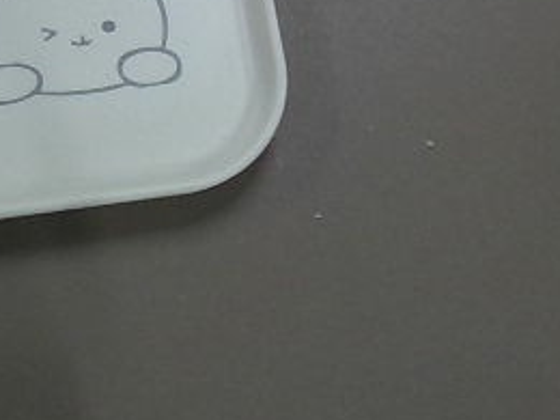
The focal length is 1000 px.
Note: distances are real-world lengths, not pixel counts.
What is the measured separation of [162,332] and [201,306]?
0.013 meters

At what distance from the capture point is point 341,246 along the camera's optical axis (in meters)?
0.293

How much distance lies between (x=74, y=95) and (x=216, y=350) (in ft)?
0.275

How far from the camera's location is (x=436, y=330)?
0.292 m

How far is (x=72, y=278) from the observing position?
0.280 metres

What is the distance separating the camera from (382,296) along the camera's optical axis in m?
0.291

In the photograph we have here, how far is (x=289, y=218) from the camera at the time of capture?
29.2 cm

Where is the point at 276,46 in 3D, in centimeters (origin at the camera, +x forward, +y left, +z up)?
(29.3, 0.1, 4.8)

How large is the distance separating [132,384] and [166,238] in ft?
0.138

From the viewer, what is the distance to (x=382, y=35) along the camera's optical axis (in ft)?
1.013

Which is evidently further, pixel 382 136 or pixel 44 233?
pixel 382 136

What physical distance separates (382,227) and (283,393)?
0.057m

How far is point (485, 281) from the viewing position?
29.7cm

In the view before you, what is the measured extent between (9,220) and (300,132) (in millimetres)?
88

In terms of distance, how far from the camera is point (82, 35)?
0.964 ft

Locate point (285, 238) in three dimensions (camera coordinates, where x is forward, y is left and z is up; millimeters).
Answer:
(291, -2, -8)

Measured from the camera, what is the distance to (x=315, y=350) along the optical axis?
28.5 cm

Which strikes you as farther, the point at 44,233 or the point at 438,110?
the point at 438,110

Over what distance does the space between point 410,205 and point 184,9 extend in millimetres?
90

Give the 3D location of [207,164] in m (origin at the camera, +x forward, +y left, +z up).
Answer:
(0.289, 0.021, 0.013)
